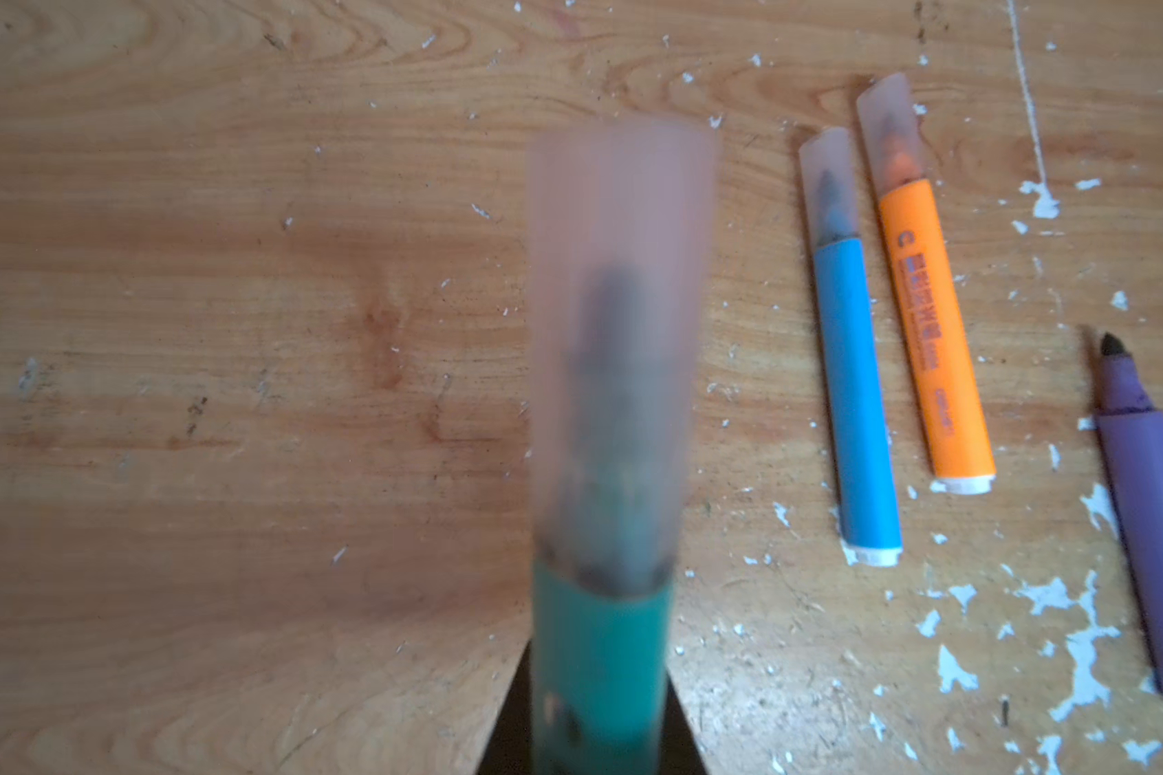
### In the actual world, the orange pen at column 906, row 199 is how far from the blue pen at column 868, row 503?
roughly 9.6 cm

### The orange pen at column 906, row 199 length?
Around 13.4 cm long.

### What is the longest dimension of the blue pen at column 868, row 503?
Probably 13.5 cm.

